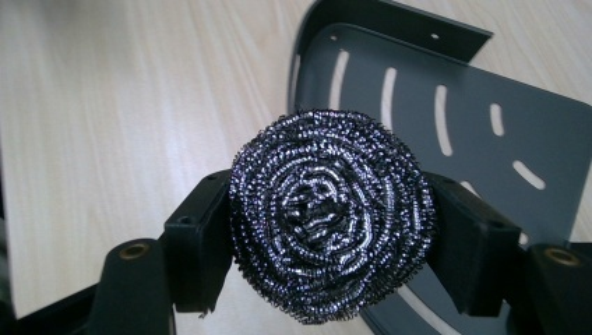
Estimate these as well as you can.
For the round steel-wool scourer, the width is 51mm.
